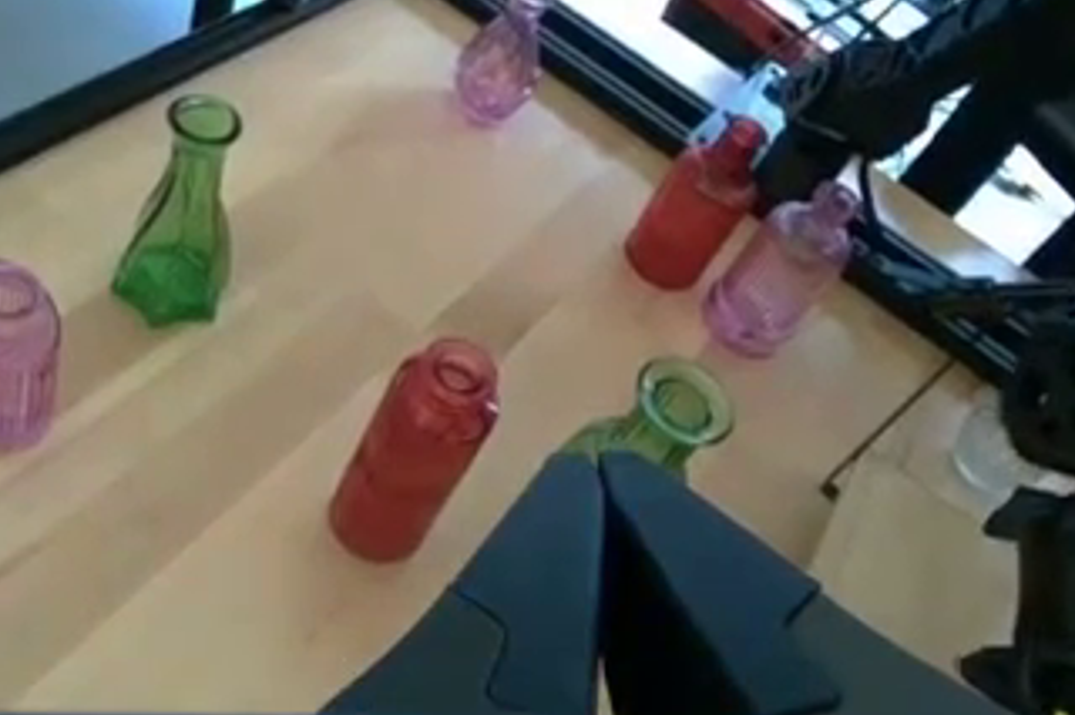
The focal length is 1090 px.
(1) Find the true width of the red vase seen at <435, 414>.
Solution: ~4.7 cm
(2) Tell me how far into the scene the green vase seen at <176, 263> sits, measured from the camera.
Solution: ~58.3 cm
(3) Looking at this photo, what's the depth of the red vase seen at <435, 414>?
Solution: ~47.6 cm
